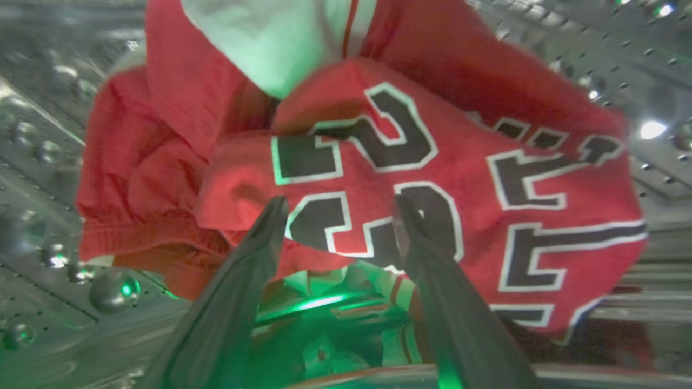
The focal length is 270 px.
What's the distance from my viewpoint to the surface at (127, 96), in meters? 0.150 m
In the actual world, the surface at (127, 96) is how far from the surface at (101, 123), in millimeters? 21 mm
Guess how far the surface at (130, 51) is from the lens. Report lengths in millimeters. 164 mm
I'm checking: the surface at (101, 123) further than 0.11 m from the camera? Yep
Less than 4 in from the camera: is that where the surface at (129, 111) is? Nope
